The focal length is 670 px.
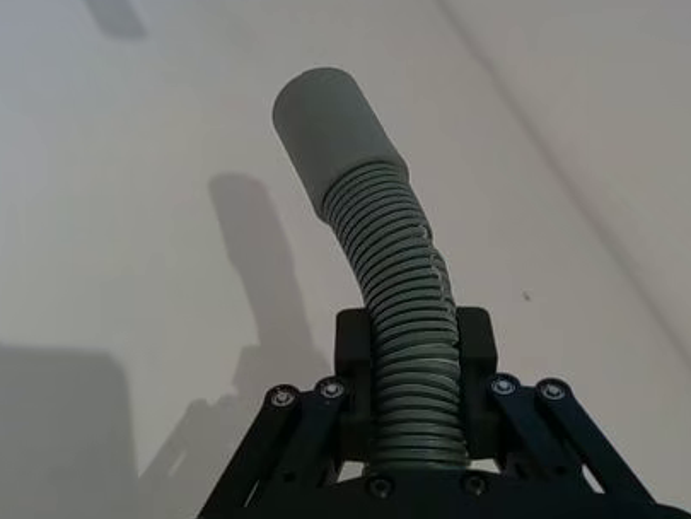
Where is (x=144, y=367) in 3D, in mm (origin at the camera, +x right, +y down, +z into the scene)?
(-61, 33, 209)

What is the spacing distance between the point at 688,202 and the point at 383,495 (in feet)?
1.43

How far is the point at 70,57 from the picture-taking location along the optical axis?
26.9 centimetres

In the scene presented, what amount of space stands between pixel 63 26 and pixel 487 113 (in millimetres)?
283

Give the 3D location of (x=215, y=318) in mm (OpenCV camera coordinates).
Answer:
(-44, 20, 233)

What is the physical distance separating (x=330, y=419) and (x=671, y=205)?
1.386ft

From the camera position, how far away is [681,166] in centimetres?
47.1

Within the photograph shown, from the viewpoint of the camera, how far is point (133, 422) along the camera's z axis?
0.20m

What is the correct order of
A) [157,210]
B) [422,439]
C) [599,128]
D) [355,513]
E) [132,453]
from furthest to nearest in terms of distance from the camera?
[599,128] → [157,210] → [132,453] → [422,439] → [355,513]

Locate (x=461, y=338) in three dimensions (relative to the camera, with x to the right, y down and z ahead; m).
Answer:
(0.027, 0.019, 0.156)

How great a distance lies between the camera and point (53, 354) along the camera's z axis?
198mm

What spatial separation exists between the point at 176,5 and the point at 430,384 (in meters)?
0.25

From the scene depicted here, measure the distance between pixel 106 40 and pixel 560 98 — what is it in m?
0.37

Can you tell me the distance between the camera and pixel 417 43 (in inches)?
17.85

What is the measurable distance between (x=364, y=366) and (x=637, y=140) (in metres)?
0.42

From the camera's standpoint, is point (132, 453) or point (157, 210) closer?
point (132, 453)

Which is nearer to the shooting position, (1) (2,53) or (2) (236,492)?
(2) (236,492)

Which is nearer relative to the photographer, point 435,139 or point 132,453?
point 132,453

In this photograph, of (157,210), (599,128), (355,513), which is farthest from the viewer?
(599,128)

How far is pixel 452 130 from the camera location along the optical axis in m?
0.42

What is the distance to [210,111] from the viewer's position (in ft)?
0.96

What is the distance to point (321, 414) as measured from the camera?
5.54 inches

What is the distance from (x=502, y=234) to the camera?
0.39 metres
